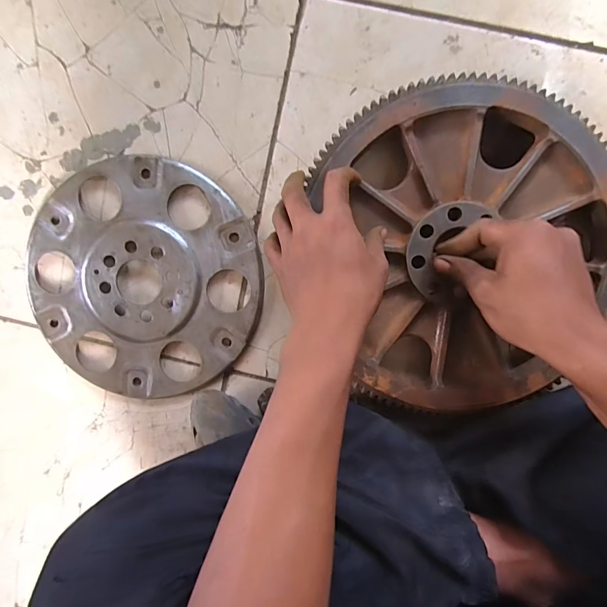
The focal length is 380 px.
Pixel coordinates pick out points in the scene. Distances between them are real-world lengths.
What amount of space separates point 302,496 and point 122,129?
1.305 feet

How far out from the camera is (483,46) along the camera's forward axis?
0.374 metres

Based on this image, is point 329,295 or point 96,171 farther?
point 96,171

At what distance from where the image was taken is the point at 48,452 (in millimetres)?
472

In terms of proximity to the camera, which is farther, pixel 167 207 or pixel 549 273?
pixel 167 207

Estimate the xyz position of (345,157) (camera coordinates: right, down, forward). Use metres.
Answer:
(0.039, -0.134, 0.349)

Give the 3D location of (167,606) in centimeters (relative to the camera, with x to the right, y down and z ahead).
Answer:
(-9.0, 20.1, 25.1)

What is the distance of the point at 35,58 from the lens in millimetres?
396

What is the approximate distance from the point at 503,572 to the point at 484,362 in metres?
0.186

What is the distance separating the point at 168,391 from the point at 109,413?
0.265ft

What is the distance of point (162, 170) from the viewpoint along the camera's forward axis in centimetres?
40.1

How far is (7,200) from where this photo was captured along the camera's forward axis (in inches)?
16.54

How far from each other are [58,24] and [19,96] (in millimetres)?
85

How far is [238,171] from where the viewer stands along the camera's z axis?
0.405 meters

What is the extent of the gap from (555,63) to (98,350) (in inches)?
22.47

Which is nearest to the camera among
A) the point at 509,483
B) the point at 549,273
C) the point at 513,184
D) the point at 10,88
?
the point at 549,273

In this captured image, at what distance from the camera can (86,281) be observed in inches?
16.50

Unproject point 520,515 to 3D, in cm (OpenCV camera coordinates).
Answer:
(18.1, 17.7, 31.7)

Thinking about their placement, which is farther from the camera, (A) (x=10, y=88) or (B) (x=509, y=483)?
(A) (x=10, y=88)

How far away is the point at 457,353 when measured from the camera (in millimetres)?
385

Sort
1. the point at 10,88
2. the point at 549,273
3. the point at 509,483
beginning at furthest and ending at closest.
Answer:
1. the point at 10,88
2. the point at 509,483
3. the point at 549,273

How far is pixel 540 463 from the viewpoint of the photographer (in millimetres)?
310

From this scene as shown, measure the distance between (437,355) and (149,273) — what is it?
321 mm
